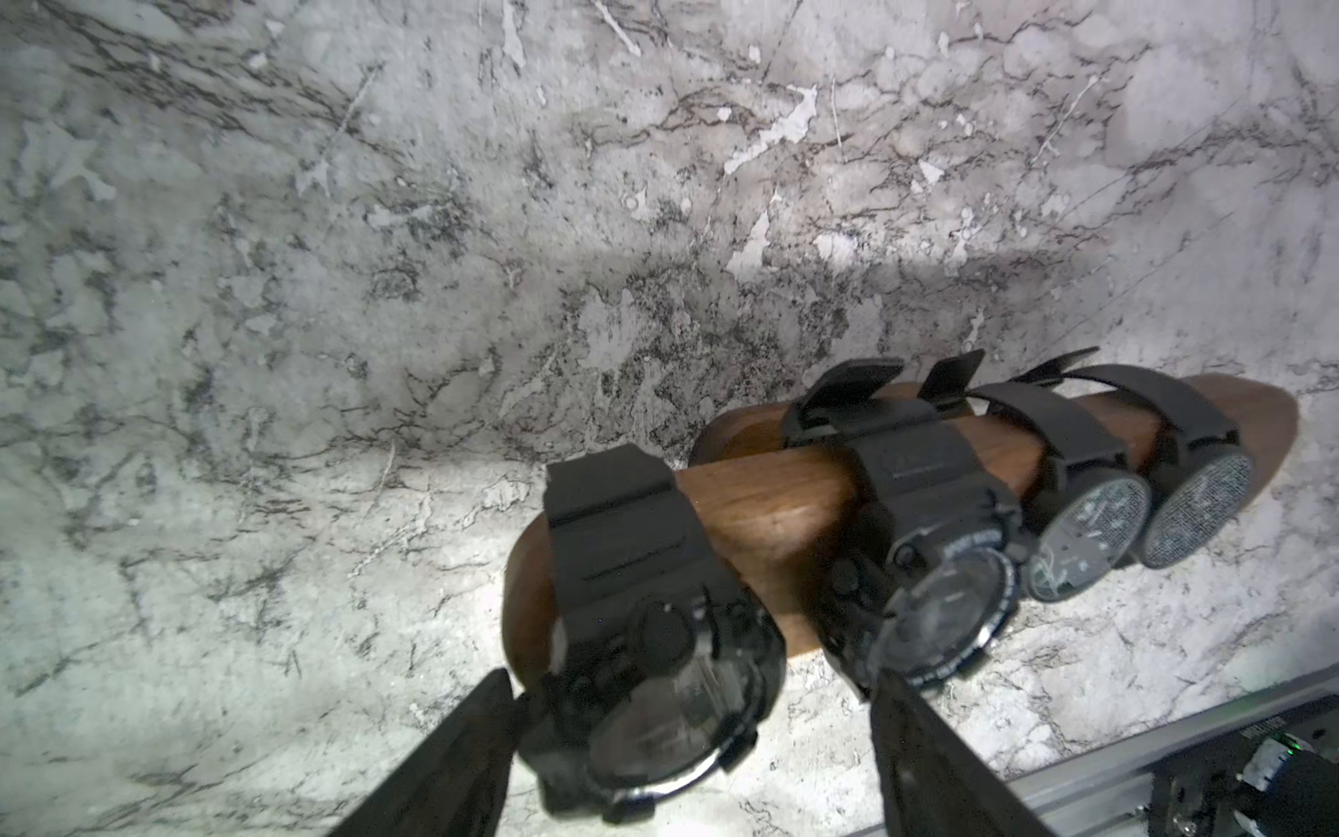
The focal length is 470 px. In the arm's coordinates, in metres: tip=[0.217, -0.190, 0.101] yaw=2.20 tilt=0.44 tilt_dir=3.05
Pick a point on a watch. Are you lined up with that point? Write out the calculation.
Watch: at (653, 674)
Where the gripper would land: (683, 691)
Offset right in the image: about -0.010 m
Offset up in the image: about 0.016 m
Image right, in the arm's axes = (cos(yaw), sin(yaw)) = (cos(2.20), sin(2.20)) = (-0.589, 0.808)
Image up, in the arm's axes = (-sin(yaw), cos(yaw)) = (-0.808, -0.589)
Move = offset right * image right + offset up * image up = -0.010 * (-0.589, 0.808) + 0.016 * (-0.808, -0.589) = (-0.007, -0.018) m
Target = tip + move = (0.217, -0.190) + (-0.007, -0.018) = (0.210, -0.208) m
Distance to move = sqrt((-0.007)^2 + (-0.018)^2) = 0.019 m
Lined up (within 0.02 m)? 0.019 < 0.02, so yes
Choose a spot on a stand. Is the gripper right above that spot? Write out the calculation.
Stand: at (768, 499)
Where the gripper would land: (683, 691)
Offset right in the image: about 0.023 m
Offset up in the image: about 0.034 m
Image right, in the arm's axes = (cos(yaw), sin(yaw)) = (cos(2.20), sin(2.20)) = (-0.589, 0.808)
Image up, in the arm's axes = (-sin(yaw), cos(yaw)) = (-0.808, -0.589)
Move = offset right * image right + offset up * image up = 0.023 * (-0.589, 0.808) + 0.034 * (-0.808, -0.589) = (-0.041, -0.001) m
Target = tip + move = (0.217, -0.190) + (-0.041, -0.001) = (0.176, -0.191) m
Distance to move = sqrt((-0.041)^2 + (-0.001)^2) = 0.041 m
Lined up (within 0.02 m)? 0.041 >= 0.02, so no
